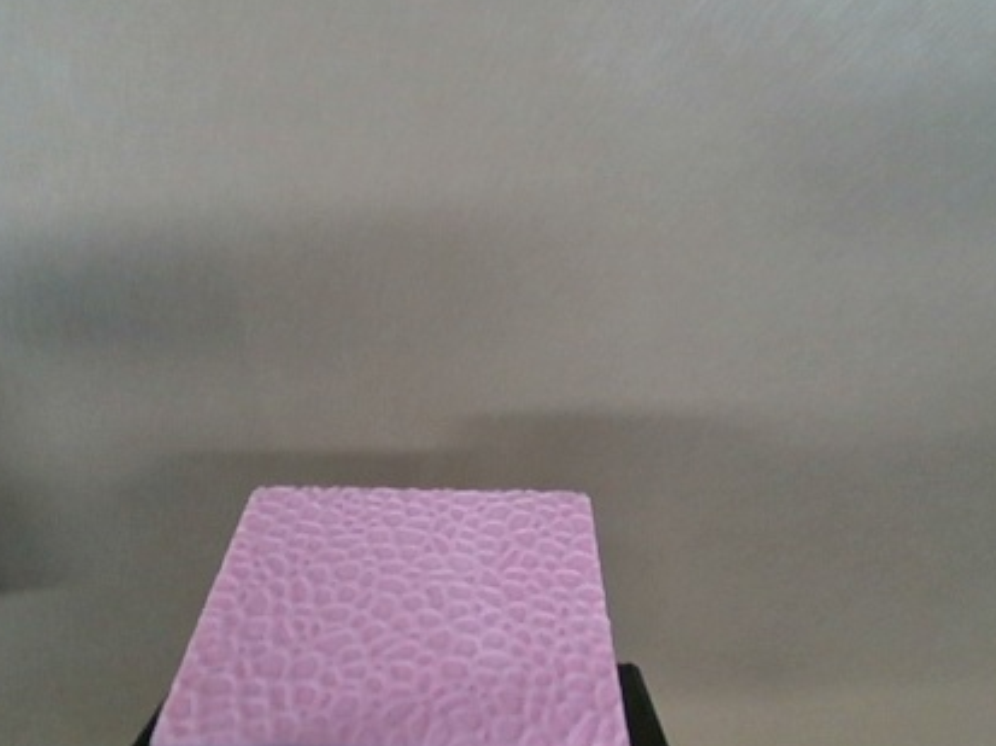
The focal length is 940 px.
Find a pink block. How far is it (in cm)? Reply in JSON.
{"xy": [389, 742], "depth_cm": 11.5}
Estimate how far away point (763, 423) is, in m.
0.220
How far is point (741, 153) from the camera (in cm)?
20.3
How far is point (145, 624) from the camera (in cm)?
23.6
